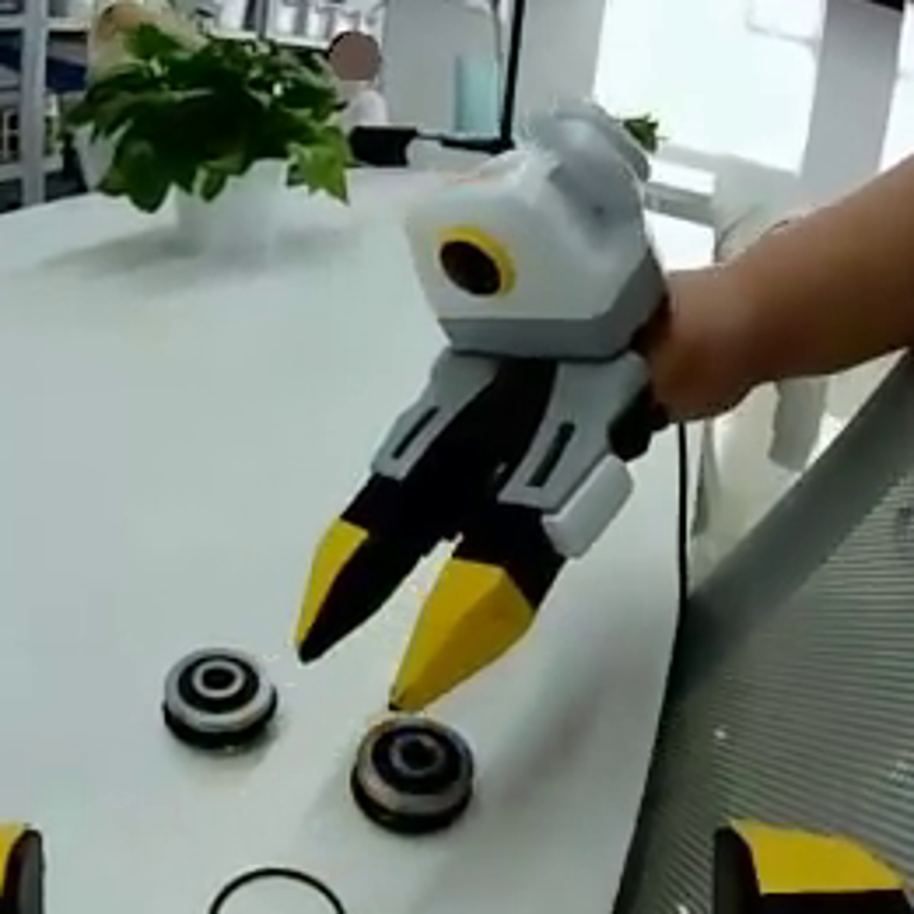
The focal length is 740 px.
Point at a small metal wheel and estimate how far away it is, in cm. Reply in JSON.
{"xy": [411, 765], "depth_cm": 24.8}
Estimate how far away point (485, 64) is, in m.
1.93
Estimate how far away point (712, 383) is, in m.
0.27
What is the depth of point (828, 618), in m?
0.28
